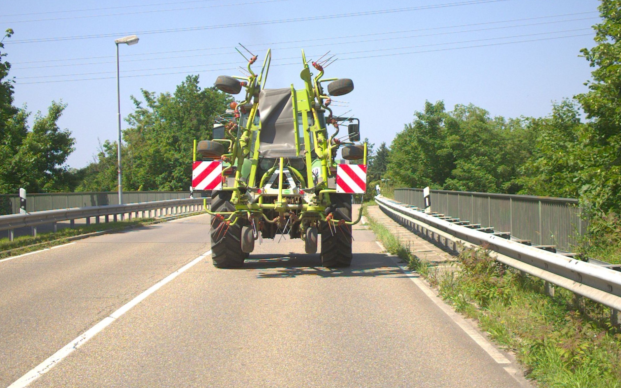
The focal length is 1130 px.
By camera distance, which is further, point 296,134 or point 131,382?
point 296,134

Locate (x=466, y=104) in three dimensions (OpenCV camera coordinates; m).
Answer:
(10.15, -5.78, 73.44)

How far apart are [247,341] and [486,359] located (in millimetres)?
2162

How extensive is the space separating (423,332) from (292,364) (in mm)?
2144

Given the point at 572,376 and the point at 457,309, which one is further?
the point at 457,309

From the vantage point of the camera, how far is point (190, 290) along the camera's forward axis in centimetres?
1444

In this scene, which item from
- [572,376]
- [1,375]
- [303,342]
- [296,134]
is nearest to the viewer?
[572,376]

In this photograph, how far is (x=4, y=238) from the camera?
81.6 ft

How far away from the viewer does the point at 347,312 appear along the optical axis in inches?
481

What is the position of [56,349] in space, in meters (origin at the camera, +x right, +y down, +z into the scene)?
(-2.14, 1.31, 9.54)

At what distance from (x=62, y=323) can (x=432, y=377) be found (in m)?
4.37

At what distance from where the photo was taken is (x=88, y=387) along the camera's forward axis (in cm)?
789

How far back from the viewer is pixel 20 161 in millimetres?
48612

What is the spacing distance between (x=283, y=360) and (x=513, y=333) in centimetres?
224

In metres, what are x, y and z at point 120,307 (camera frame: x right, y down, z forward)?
(-2.12, 1.25, 12.61)

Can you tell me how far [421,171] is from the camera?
61.9 metres

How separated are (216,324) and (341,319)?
131cm

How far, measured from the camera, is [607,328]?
31.5 feet

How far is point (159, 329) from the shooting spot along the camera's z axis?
1079 cm

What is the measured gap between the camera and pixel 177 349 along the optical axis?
9.59m

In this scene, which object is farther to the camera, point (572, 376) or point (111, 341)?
point (111, 341)

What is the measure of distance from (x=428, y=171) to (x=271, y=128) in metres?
45.9

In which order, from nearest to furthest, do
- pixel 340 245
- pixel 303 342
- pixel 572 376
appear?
pixel 572 376 < pixel 303 342 < pixel 340 245
